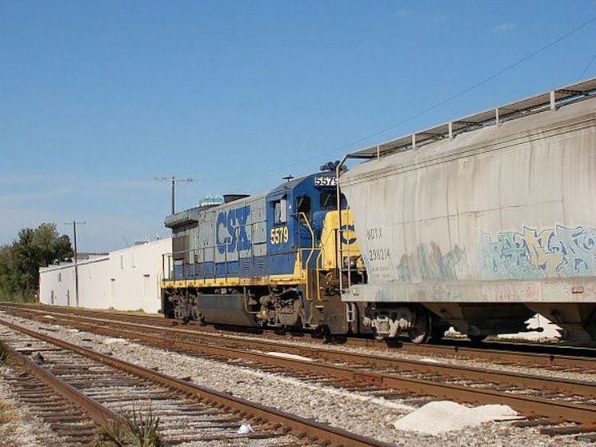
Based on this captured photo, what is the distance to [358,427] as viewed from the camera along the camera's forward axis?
27.6 ft

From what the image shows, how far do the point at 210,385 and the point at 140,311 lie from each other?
40782 millimetres

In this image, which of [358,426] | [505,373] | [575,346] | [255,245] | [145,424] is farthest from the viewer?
[255,245]

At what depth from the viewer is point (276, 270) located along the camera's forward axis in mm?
20580

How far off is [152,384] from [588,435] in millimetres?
6731

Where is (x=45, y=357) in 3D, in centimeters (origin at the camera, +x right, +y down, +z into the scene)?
(-542, 289, 1698)

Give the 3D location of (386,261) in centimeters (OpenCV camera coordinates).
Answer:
(167, 72, 1540)

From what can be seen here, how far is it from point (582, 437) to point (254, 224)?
51.5ft

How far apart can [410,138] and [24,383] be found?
814 cm

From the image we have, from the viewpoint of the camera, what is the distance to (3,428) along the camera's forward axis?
8.96 m

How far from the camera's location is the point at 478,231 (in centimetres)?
1287

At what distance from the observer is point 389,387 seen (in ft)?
36.0

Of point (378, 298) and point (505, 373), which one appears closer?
point (505, 373)

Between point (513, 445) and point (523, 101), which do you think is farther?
point (523, 101)

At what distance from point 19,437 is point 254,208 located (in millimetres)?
14574

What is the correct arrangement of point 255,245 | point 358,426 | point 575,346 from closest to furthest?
1. point 358,426
2. point 575,346
3. point 255,245

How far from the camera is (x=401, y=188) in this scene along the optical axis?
14849mm

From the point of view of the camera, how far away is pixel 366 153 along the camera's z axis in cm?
1659

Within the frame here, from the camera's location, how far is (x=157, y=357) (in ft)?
55.7

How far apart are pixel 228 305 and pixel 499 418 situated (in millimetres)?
15480

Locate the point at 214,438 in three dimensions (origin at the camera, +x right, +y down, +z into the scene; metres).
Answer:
(-0.82, 2.10, 7.80)

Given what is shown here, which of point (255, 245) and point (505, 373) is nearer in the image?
point (505, 373)

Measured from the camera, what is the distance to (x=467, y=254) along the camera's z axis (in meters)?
13.1
